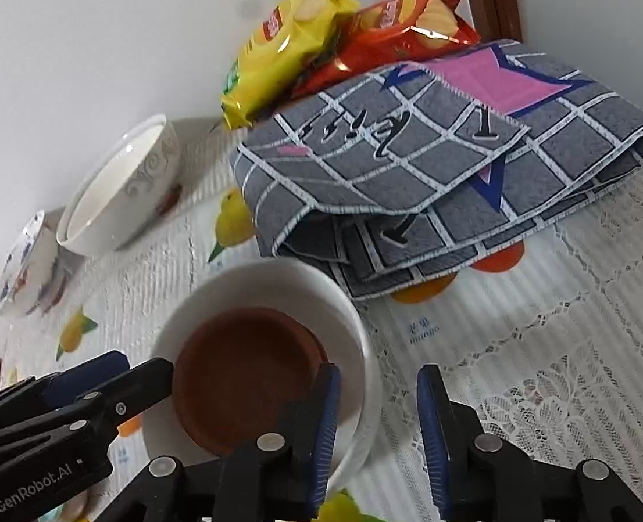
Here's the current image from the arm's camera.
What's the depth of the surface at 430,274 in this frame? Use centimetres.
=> 18.4cm
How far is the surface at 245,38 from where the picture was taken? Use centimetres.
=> 39.5cm
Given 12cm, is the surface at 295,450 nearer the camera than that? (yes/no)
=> Yes
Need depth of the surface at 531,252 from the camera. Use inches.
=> 6.9in
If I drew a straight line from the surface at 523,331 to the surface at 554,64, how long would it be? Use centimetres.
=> 20.6cm
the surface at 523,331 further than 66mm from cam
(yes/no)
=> Yes
